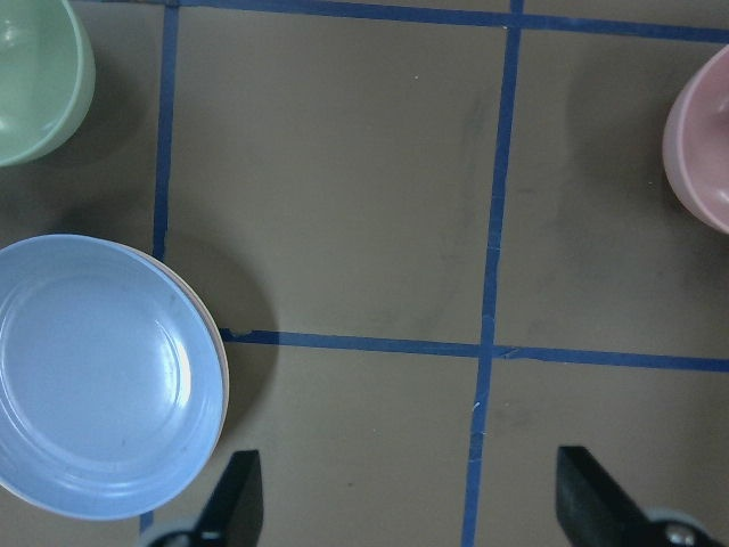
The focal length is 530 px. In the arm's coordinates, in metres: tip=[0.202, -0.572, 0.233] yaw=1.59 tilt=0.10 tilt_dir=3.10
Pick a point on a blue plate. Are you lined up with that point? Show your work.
Blue plate: at (112, 370)
Spot straight below the gripper: (382, 346)
Gap right in the image ≈ -0.199 m
Gap up in the image ≈ -0.014 m
Image right, in the arm's axes = (cos(yaw), sin(yaw)) = (cos(1.59), sin(1.59)) = (-0.019, 1.000)
Image up, in the arm's axes = (-sin(yaw), cos(yaw)) = (-1.000, -0.019)
Move = gap right · image right + gap up · image up = -0.199 · (-0.019, 1.000) + (-0.014) · (-1.000, -0.019) = (0.018, -0.199) m
Goal = tip + move = (0.202, -0.572) + (0.018, -0.199) = (0.220, -0.771) m
Distance to move = √(0.018² + (-0.199)²) = 0.200 m
Lined up (within 0.02 m)? 0.200 ≥ 0.02, so no
